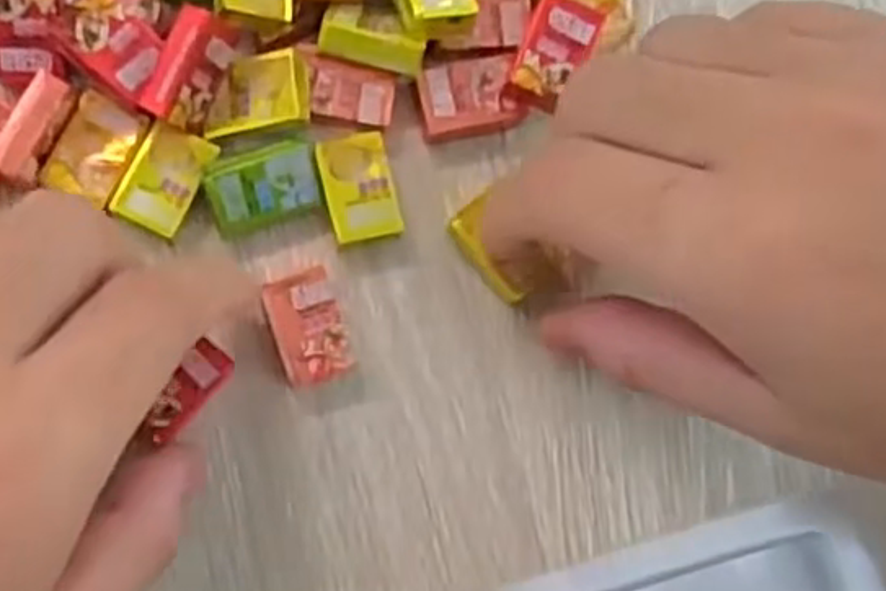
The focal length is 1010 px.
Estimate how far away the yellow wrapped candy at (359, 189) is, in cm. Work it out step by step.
Edge pixels: (348, 133), (371, 244)
Physical size ≈ 2.8 cm
Apparent size = √((371 - 348)² + (244 - 133)²) = 113 px
Depth = focal length · physical size / apparent size = 1010 · 2.8 / 113 = 25.0 cm
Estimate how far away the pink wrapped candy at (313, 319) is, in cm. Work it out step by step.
Edge pixels: (290, 271), (325, 383)
Physical size ≈ 2.8 cm
Apparent size = √((325 - 290)² + (383 - 271)²) = 117 px
Depth = focal length · physical size / apparent size = 1010 · 2.8 / 117 = 24.2 cm
